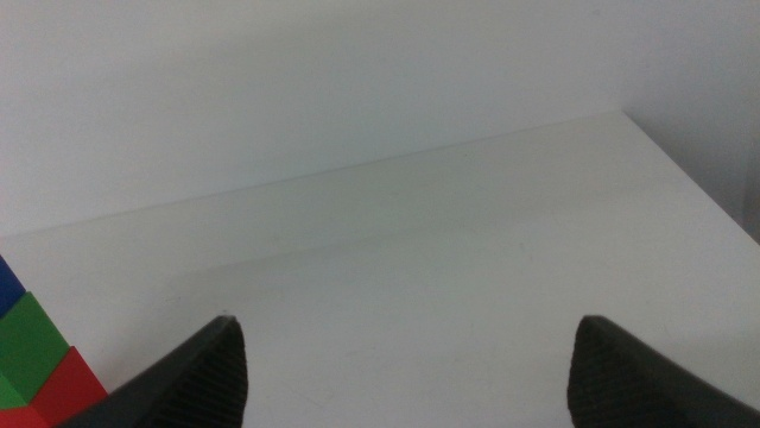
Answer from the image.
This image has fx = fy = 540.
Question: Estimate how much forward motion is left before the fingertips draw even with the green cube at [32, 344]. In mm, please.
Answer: 183 mm

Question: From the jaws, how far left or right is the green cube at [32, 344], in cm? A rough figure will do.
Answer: left 22 cm

